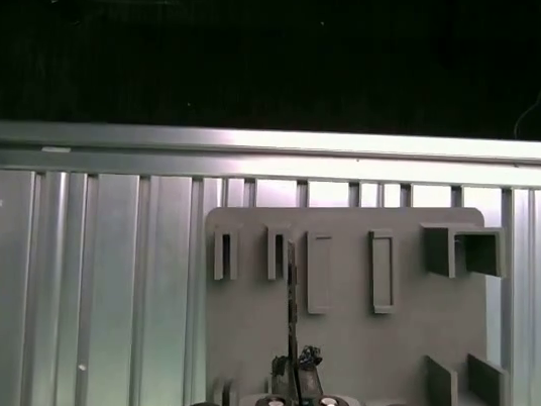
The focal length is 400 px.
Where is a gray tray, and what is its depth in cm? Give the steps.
Pixel: (349, 351)
Endpoints: (207, 316), (484, 316)
Size in the image = 484 - 207 = 277 px
Real size ≈ 20.5 cm
Distance = focal length * real size / size in the image = 400 * 20.5 / 277 = 29.6 cm
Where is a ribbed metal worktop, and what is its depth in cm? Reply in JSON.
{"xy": [98, 291], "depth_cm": 29.5}
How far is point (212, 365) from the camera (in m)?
0.289
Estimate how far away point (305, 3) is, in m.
1.123
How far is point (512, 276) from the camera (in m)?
0.304
